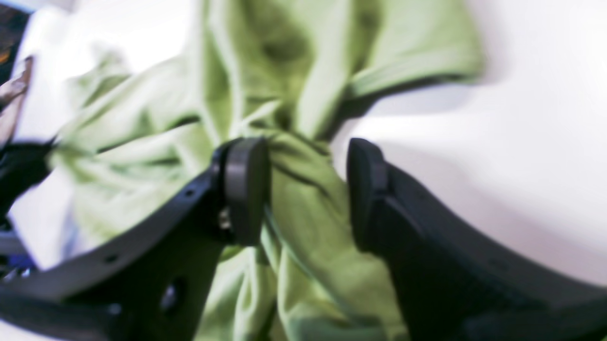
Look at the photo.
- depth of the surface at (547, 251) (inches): 3.1
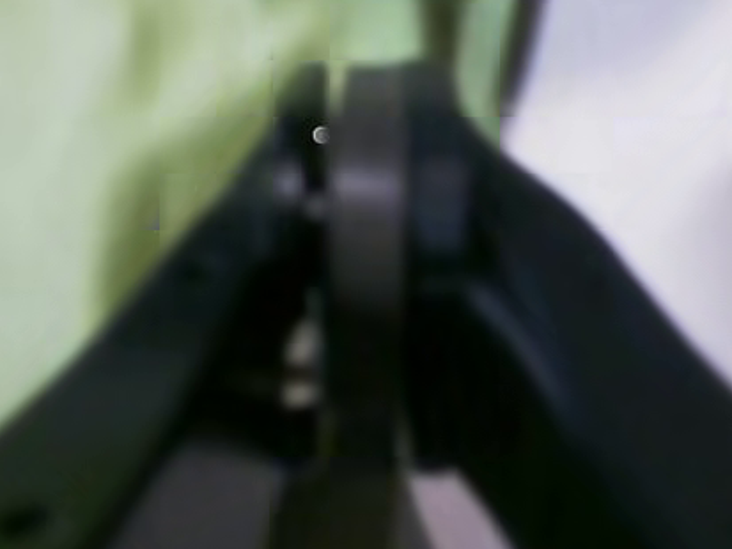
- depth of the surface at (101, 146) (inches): 7.5
